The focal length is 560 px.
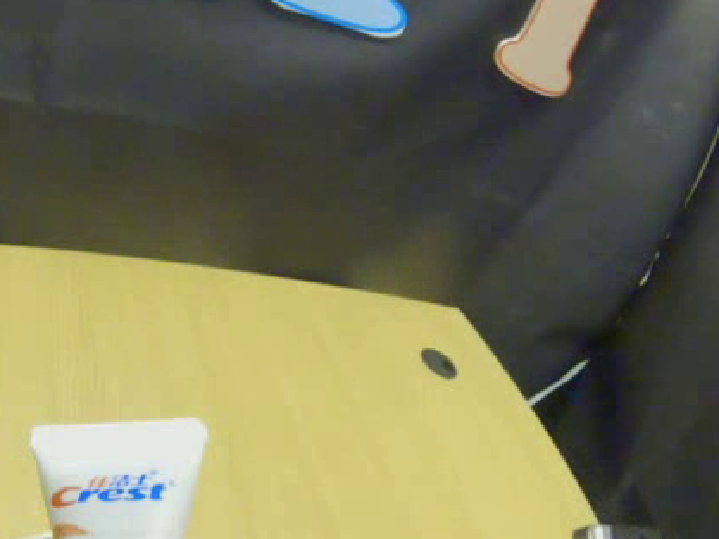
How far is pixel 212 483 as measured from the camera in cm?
42.6

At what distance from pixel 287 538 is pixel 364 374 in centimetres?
28.6

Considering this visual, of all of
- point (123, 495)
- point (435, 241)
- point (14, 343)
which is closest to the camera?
point (123, 495)

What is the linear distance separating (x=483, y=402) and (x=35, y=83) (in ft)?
2.39

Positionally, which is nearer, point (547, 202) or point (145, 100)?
point (145, 100)

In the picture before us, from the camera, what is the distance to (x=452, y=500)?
0.56 metres

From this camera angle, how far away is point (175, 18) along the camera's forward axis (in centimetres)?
52.7

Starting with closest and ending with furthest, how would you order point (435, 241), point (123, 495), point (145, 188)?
point (123, 495) → point (145, 188) → point (435, 241)

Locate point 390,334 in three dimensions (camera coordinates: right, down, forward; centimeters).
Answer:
(4.6, 10.3, 79.0)

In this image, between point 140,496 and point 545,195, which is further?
point 545,195

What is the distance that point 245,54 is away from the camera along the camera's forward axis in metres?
0.58

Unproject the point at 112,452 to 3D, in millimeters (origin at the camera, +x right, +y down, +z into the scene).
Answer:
(-61, 53, 121)

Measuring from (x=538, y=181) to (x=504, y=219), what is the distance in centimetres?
9.6

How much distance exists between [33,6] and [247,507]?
61.1cm

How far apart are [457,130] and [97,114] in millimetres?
476

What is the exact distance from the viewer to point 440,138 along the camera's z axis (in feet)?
2.48

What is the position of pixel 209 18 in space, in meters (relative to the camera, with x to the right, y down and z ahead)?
(-0.130, -0.324, 0.543)

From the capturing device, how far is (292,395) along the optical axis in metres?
0.58

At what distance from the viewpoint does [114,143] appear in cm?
57.8

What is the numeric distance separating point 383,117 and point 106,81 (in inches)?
13.60

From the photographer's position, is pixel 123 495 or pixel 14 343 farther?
pixel 14 343

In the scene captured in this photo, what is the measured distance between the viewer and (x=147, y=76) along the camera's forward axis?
1.807 feet

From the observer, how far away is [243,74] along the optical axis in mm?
599
